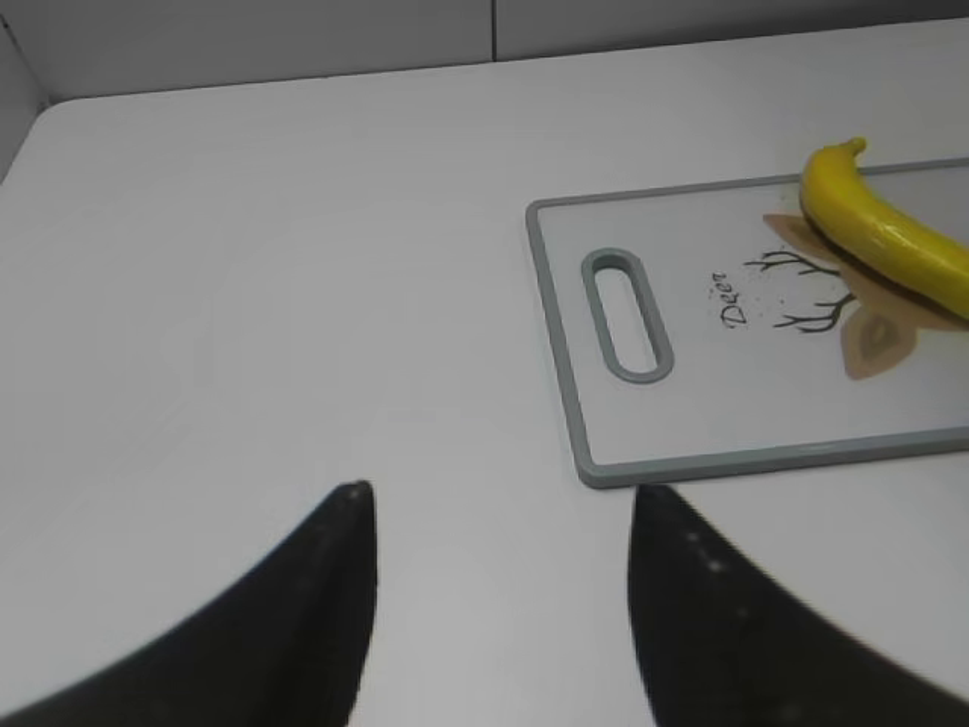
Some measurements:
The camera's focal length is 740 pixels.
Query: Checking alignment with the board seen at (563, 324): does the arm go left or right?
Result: right
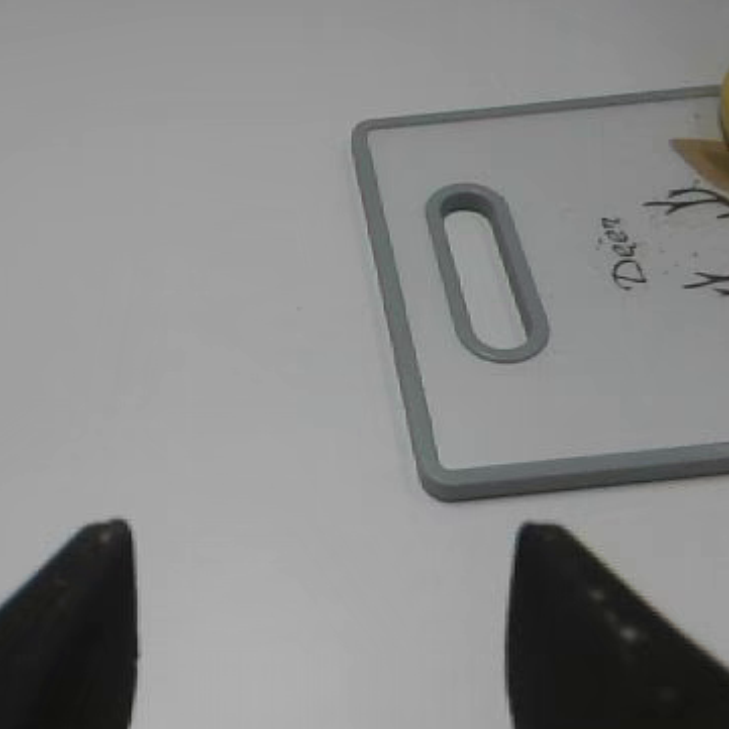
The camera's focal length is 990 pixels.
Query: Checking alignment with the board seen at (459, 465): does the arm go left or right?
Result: right
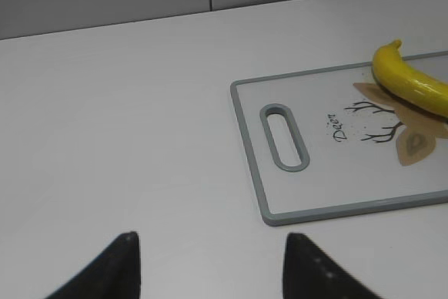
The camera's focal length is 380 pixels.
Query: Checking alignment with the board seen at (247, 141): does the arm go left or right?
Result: right
